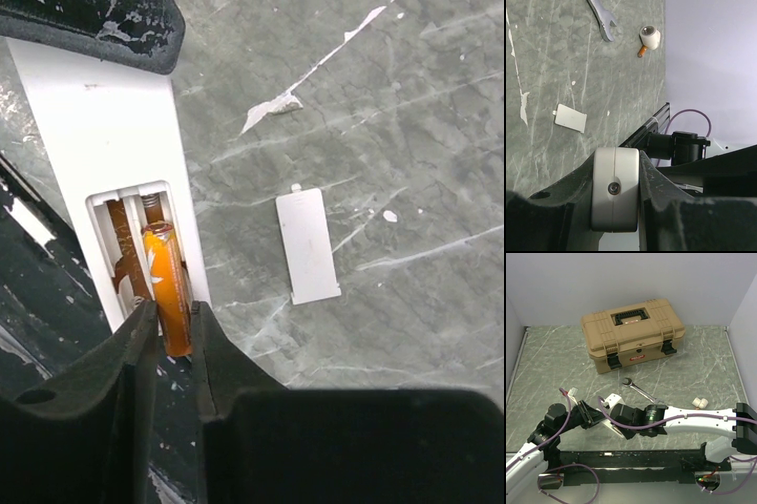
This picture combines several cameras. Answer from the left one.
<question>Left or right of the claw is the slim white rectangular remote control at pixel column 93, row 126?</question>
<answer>Confirmed: left.</answer>
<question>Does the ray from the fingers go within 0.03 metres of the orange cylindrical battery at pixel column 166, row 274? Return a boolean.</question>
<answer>true</answer>
